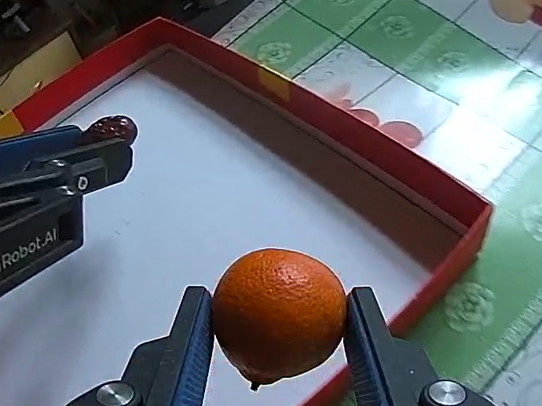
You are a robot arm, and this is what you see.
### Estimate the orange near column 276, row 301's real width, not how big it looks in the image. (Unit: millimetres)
That'd be about 32 mm.

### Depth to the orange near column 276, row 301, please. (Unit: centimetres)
Maybe 10.6 cm.

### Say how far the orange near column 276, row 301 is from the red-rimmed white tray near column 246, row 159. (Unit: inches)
Roughly 6.0 in.

